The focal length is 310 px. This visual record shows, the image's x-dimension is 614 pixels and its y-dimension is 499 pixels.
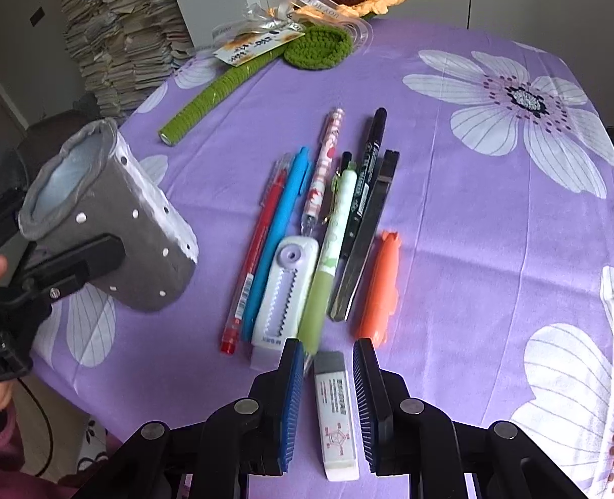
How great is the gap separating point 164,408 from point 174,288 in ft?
0.237

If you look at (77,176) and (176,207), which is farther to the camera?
(176,207)

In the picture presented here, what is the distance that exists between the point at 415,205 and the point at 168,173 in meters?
0.208

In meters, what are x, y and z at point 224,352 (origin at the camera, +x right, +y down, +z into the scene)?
(-0.046, 0.056, 0.161)

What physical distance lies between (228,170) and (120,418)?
199 millimetres

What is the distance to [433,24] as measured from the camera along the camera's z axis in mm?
358

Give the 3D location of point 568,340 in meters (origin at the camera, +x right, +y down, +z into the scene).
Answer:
(0.149, 0.050, 0.126)

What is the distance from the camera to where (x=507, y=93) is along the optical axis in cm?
24.7

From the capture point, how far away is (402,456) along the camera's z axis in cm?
6.5

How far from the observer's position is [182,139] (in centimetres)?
28.0

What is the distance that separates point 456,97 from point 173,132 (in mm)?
276

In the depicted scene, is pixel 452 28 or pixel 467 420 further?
pixel 452 28

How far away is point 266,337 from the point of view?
150mm

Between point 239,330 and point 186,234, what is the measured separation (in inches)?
2.66

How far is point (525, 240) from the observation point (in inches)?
6.42

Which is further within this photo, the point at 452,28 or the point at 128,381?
the point at 452,28

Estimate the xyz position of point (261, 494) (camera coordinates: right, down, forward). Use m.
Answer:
(-0.025, 0.122, 0.120)

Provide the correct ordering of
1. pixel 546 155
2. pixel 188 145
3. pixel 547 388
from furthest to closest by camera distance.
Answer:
1. pixel 188 145
2. pixel 546 155
3. pixel 547 388

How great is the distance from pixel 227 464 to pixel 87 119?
2326 mm

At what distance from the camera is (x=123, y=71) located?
1.049m

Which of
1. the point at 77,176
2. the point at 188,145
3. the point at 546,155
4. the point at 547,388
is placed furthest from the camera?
the point at 188,145

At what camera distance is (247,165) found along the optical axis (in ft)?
0.782

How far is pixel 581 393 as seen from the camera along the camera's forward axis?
0.108 metres
